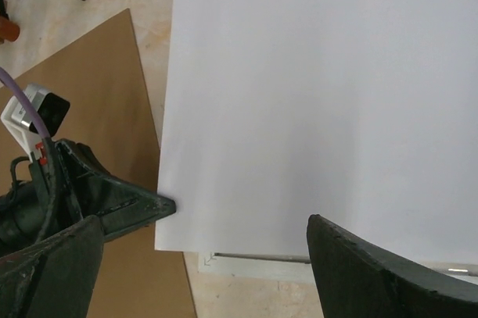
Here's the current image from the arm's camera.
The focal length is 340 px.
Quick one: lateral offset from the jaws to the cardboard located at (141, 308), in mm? 78 to the left
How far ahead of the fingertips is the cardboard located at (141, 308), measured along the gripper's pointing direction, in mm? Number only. 50
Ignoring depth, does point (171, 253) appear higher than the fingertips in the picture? no
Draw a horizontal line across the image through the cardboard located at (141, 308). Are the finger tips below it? no
